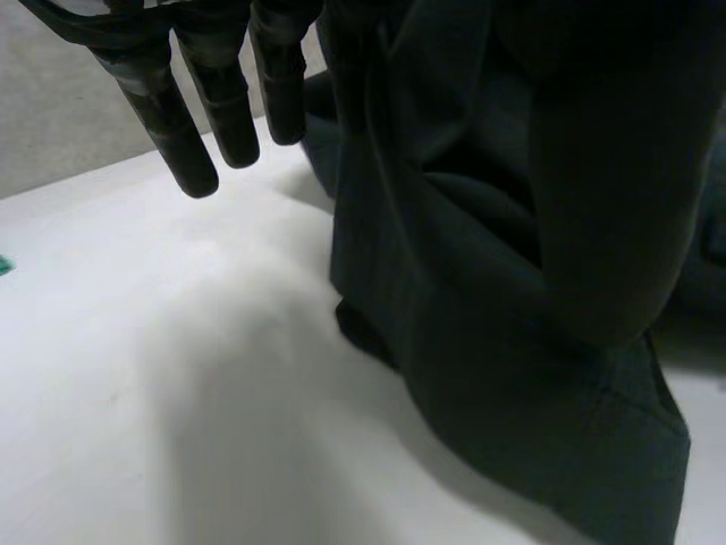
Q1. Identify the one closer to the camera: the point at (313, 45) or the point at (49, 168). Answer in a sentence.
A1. Of the point at (313, 45) and the point at (49, 168), the one in front from the camera's view is the point at (49, 168).

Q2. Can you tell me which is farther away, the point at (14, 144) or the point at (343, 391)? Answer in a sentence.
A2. Ranking the point at (14, 144) and the point at (343, 391) by depth, the farther comes out as the point at (14, 144).

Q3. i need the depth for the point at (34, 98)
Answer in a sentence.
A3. The range from the camera to the point at (34, 98) is 53.9cm.

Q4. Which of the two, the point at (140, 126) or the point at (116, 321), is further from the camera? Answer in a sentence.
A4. Of the point at (140, 126) and the point at (116, 321), the one sitting further away is the point at (140, 126).

